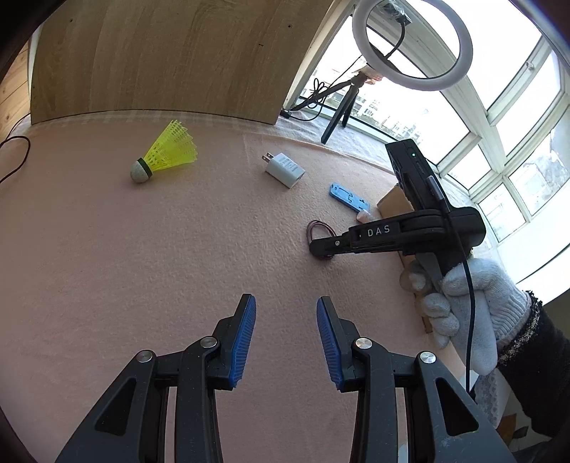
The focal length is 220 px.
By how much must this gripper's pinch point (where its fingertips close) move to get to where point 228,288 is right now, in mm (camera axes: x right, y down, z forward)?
(-53, 8, 67)

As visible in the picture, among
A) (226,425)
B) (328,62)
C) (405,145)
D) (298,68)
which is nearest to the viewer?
(226,425)

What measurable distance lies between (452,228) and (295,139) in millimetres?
346

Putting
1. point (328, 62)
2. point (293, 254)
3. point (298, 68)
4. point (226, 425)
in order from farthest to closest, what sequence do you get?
point (328, 62), point (298, 68), point (293, 254), point (226, 425)

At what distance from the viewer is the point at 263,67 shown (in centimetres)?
29.3

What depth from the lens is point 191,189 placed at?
236 millimetres

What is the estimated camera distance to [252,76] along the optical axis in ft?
0.988

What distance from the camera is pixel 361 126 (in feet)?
1.981

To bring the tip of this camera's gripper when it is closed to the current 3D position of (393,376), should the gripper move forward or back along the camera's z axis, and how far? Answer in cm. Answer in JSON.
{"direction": "back", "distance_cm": 7.6}

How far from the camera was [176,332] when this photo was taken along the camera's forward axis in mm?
156

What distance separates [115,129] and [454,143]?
1257 mm

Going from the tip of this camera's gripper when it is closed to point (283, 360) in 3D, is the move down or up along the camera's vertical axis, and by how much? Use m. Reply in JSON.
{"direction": "down", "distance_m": 0.073}

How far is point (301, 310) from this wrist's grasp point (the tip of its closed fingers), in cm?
9.4

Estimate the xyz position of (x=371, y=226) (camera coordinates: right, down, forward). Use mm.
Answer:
(71, -14, 172)

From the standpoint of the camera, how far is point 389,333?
24.6 centimetres

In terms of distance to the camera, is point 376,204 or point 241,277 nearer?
point 241,277

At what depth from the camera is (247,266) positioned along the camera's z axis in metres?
0.217

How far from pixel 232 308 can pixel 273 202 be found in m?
0.146

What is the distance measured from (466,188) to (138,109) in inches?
72.44

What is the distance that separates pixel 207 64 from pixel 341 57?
1.088 ft

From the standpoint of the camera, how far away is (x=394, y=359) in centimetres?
6.6

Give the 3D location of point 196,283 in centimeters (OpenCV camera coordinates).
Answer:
(-8.2, 3.7, 18.6)

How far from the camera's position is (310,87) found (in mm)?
423

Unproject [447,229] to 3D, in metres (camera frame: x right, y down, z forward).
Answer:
(0.128, -0.011, 0.139)

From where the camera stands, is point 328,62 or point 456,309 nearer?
point 456,309

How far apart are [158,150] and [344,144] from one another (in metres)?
0.433

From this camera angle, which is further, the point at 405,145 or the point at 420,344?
the point at 420,344
